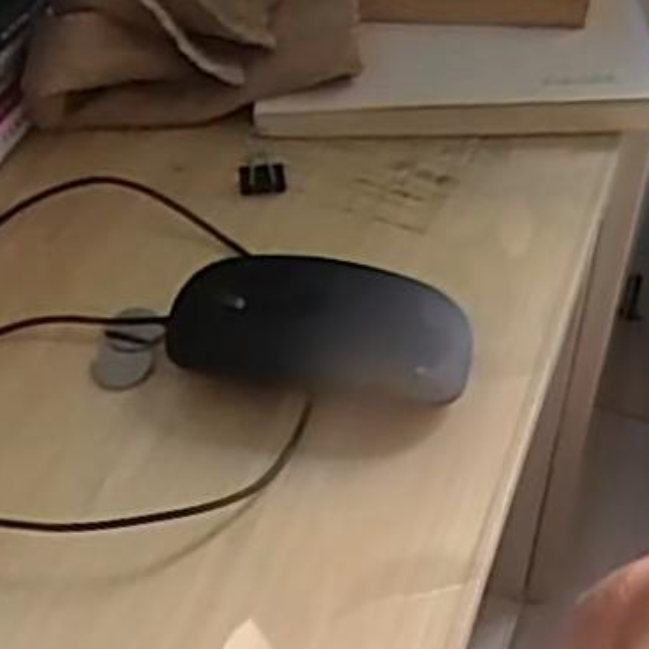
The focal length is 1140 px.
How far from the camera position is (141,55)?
20.28 inches

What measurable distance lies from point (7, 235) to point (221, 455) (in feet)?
0.483

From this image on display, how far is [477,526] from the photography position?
0.386 metres

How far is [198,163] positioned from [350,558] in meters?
0.212

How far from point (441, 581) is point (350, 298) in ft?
0.354

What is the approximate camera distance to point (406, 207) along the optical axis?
496 millimetres

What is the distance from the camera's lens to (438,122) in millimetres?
517

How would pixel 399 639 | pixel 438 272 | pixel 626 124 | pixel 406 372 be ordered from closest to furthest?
1. pixel 399 639
2. pixel 406 372
3. pixel 438 272
4. pixel 626 124

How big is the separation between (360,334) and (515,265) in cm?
8.9

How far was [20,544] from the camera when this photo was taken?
1.250ft

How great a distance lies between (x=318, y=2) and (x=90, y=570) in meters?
0.289

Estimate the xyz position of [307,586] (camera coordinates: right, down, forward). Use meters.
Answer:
(-0.005, 0.085, 0.377)

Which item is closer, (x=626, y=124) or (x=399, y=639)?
(x=399, y=639)

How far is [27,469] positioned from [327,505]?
108mm

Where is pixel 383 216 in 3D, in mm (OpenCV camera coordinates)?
(26, -47, 491)

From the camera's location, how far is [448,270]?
1.529ft

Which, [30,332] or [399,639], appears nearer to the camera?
[399,639]

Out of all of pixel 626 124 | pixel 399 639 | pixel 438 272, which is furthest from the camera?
pixel 626 124

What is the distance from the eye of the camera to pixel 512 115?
0.517 meters

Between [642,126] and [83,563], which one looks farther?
[642,126]

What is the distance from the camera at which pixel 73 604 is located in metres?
0.370

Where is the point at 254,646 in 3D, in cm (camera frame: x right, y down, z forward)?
(-2.2, 10.1, 36.4)

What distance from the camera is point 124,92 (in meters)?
0.525
